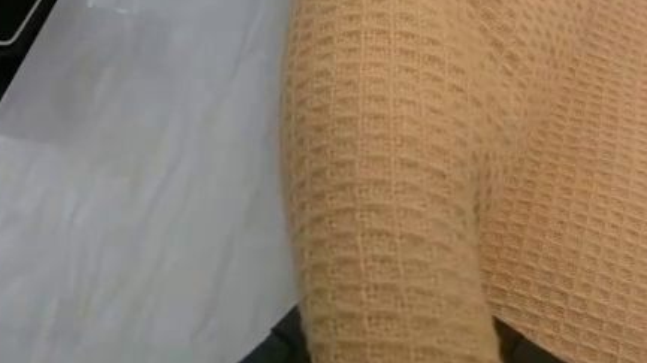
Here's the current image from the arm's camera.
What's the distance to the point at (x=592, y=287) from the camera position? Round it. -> 12 centimetres
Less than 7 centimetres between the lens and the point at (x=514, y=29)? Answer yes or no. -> no
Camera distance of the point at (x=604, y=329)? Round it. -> 11 centimetres
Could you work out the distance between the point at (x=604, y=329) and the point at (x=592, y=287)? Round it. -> 1 centimetre
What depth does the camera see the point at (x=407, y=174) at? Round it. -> 8 centimetres
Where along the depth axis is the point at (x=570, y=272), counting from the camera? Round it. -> 12 centimetres
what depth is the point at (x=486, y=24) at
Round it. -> 11 centimetres
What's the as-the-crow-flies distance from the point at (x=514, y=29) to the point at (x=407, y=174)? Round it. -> 6 centimetres
